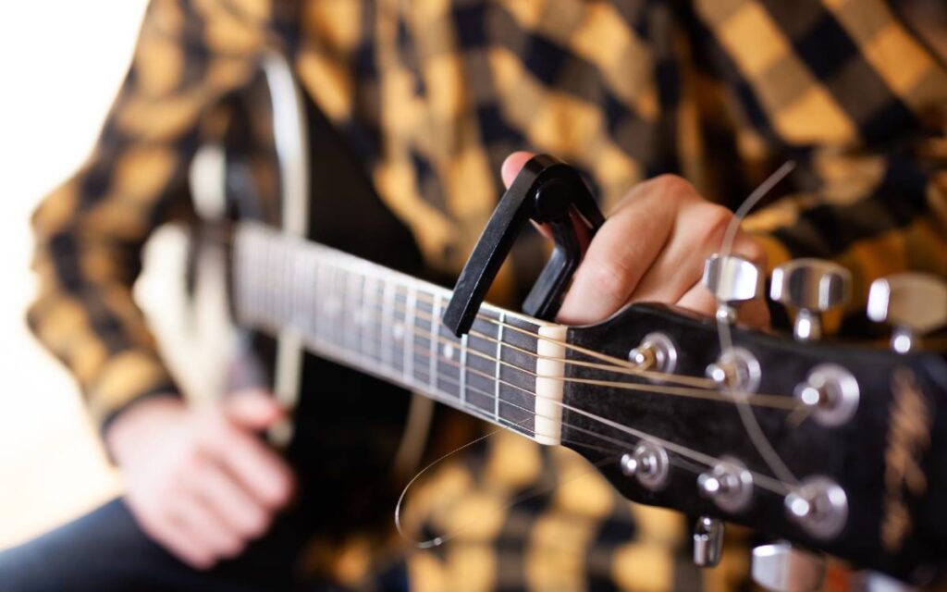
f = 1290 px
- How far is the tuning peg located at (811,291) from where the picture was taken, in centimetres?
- Estimated at 41.5 cm.
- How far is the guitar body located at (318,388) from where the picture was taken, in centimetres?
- Estimated at 77.7 cm.
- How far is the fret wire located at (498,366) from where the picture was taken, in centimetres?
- Estimated at 50.2 cm.
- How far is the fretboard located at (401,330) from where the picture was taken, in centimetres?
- Estimated at 59.0 cm.
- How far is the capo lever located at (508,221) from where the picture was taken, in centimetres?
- Estimated at 47.6 cm.
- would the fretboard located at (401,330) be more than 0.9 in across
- yes
